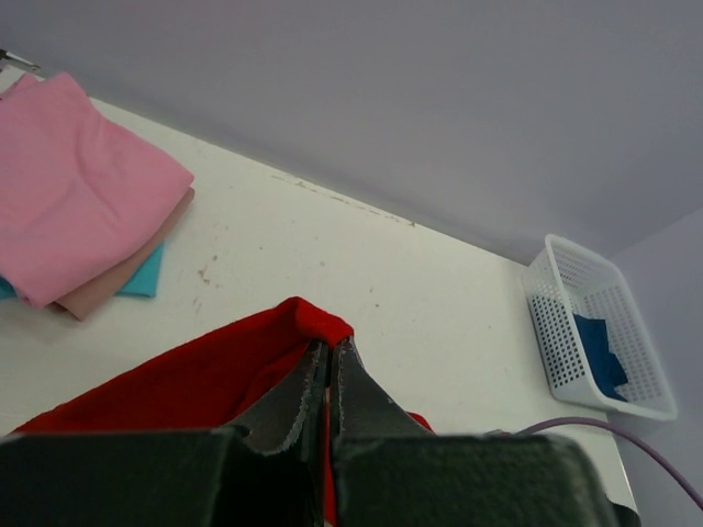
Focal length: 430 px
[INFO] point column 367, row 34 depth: 55.9 centimetres
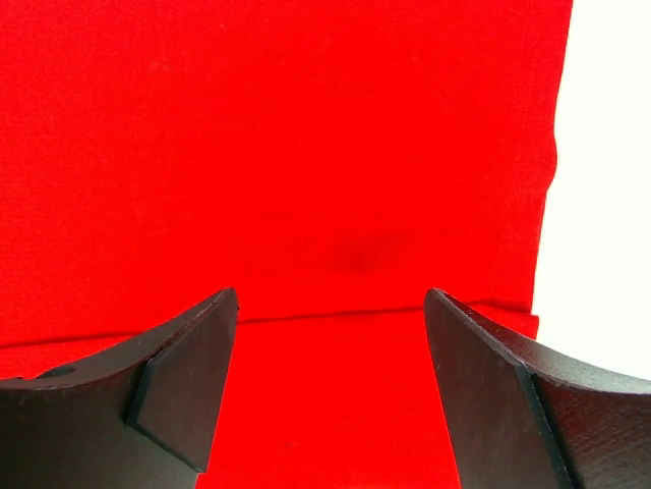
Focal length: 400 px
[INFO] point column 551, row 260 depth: 21.6 centimetres
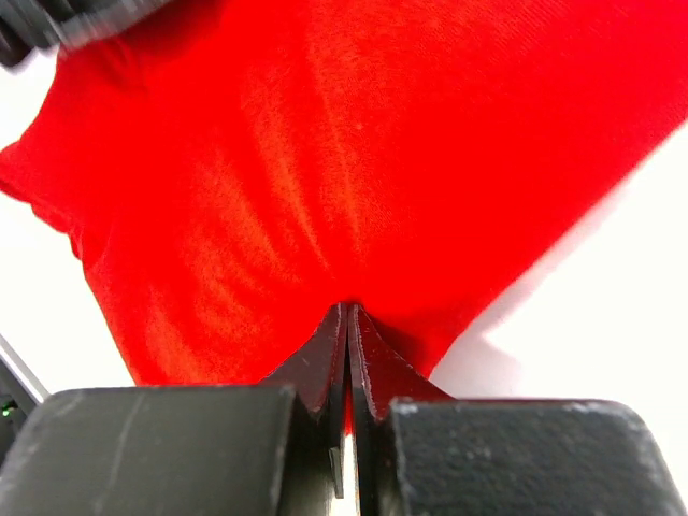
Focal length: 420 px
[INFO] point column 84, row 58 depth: 18.2 centimetres
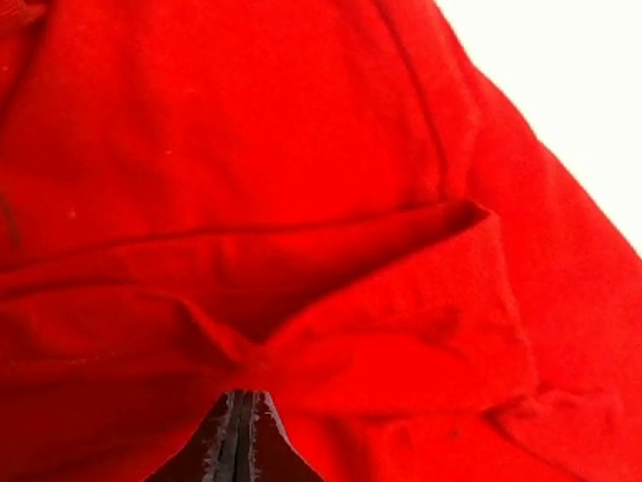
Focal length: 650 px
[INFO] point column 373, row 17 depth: 17.3 centimetres
